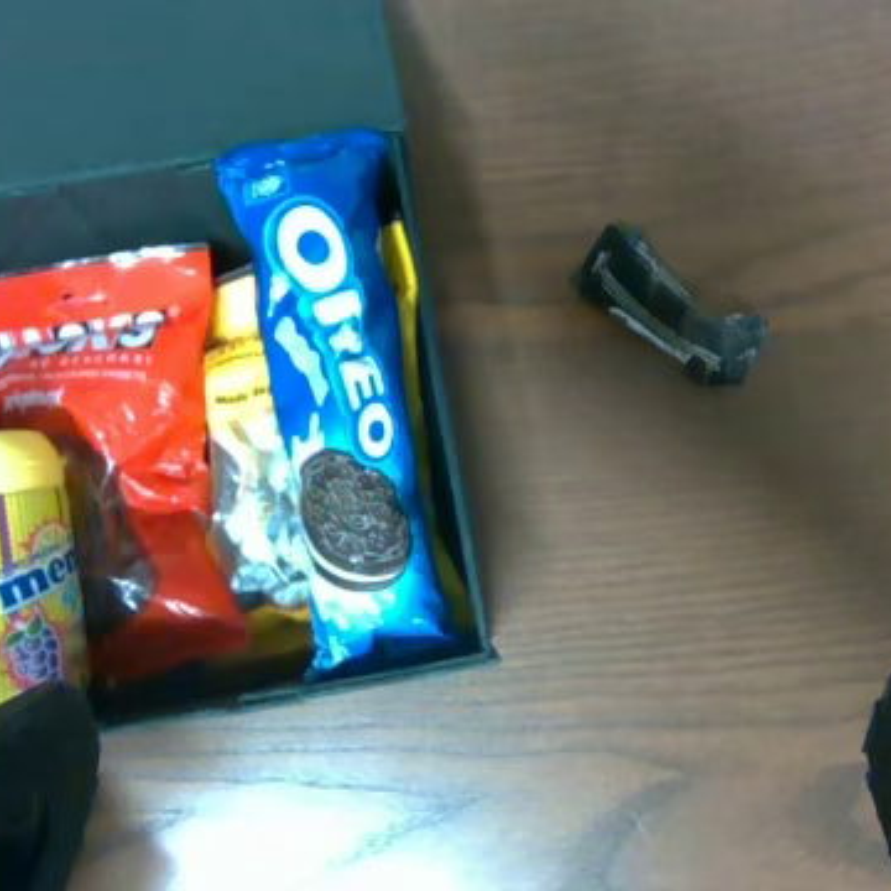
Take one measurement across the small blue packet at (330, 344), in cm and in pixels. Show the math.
Actual size ≈ 17.2 cm
Opposite edges: (299, 143), (381, 663)
Size in the image = √((381 - 299)² + (663 - 143)²) = 526 px
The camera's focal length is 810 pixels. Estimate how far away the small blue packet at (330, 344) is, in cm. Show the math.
Depth = focal length · actual size / size in the image = 810 · 17.2 / 526 = 26.5 cm
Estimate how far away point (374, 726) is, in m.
0.31
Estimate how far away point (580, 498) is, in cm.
33.4
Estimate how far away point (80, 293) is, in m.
0.30
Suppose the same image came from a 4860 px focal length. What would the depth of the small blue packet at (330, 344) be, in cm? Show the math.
Depth = focal length · actual size / size in the image = 4860 · 17.2 / 526 = 158.9 cm
